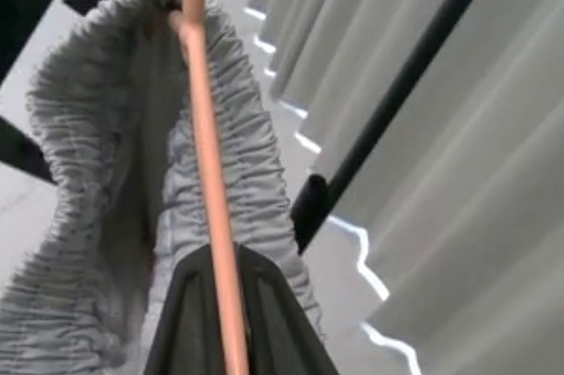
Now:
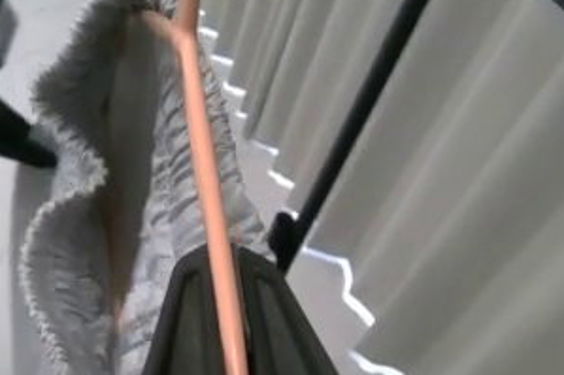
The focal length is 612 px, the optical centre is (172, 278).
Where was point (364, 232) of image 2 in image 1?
[387, 201]
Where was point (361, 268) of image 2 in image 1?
[379, 239]
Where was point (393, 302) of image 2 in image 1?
[410, 278]
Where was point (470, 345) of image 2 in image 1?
[485, 326]
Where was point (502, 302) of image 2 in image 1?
[523, 285]
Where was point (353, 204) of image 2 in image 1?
[379, 174]
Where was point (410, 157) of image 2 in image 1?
[443, 129]
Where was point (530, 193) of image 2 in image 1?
out of view
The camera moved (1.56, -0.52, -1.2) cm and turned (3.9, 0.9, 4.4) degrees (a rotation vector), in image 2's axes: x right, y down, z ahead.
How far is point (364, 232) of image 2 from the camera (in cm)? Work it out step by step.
In image 1: (387, 201)
Lens distortion: small
Corrected for the turn = (387, 201) rotated by (-3.9, -0.9, -4.4) degrees = (370, 228)
Parallax in x = 370 - 364 = 6 px, too small to triangulate
Depth ~ 174.6 cm
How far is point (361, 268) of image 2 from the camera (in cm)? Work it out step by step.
In image 1: (379, 239)
Lens distortion: small
Corrected for the turn = (379, 239) rotated by (-3.9, -0.9, -4.4) degrees = (366, 265)
Parallax in x = 366 - 361 = 5 px, too small to triangulate
Depth ~ 173.4 cm
